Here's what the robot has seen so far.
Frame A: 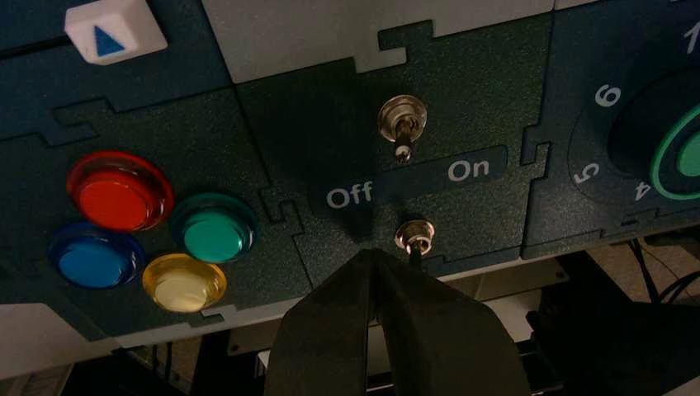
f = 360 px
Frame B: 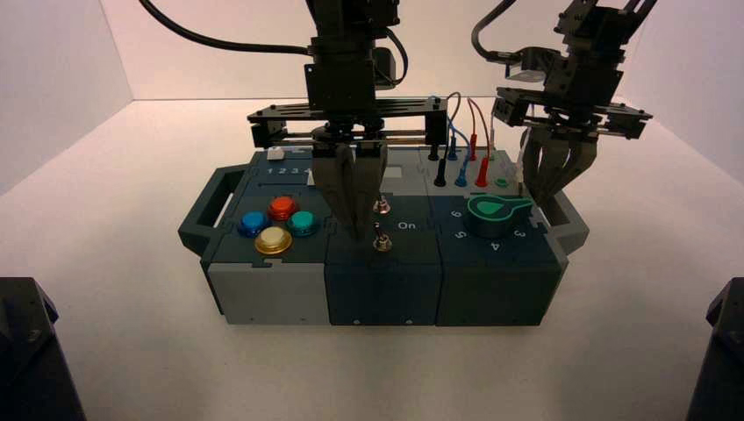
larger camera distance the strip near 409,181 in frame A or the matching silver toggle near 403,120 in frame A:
strip
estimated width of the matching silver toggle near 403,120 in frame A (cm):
1.6
